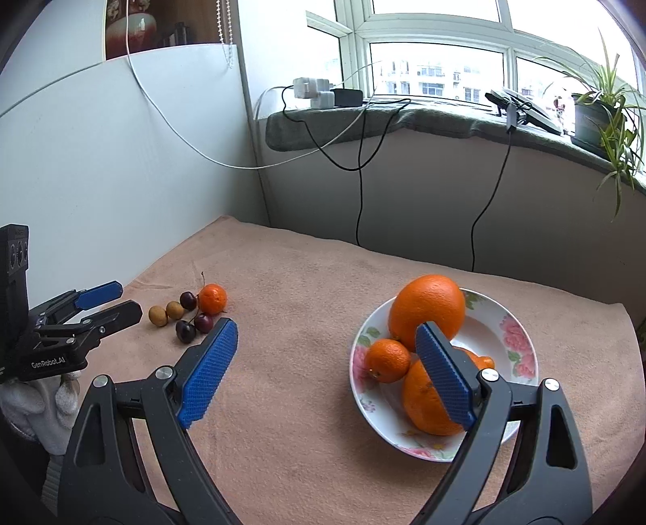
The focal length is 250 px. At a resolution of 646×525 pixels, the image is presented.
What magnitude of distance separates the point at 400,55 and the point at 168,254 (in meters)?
1.201

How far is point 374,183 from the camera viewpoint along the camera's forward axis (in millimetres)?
441

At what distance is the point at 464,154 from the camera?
33.6cm

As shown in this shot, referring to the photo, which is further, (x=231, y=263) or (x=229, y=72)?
(x=229, y=72)

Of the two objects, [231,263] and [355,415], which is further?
[231,263]

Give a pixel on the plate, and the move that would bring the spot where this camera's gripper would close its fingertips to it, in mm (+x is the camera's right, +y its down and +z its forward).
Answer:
[521, 335], offset (190, 42, 47)

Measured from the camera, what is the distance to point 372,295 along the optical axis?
0.291 m

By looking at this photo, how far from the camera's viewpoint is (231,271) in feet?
1.164

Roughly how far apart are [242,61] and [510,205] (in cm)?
61.4

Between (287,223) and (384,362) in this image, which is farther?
(287,223)

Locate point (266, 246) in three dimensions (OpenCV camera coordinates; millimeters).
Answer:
(-95, -13, 396)

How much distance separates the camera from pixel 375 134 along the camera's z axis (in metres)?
0.391

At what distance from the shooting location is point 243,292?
31.8 centimetres

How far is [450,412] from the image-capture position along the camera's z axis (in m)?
0.067

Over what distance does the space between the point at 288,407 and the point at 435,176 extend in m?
0.396

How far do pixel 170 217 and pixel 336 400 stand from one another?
40.8 cm

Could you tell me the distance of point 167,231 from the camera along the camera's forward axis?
0.393m

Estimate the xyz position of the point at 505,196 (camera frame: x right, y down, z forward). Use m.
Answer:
(0.306, -0.099, 0.333)
